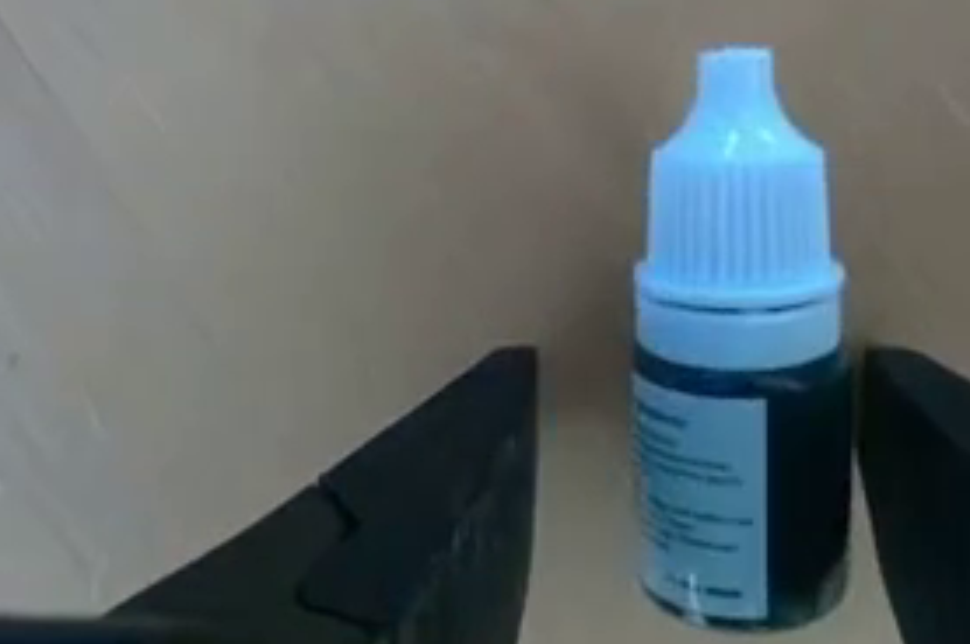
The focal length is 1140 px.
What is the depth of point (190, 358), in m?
0.11
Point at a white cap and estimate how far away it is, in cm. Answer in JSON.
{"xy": [740, 176], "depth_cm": 8.9}
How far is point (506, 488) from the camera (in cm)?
8.8
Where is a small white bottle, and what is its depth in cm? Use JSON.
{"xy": [740, 278], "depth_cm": 9.0}
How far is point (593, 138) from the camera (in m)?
0.10
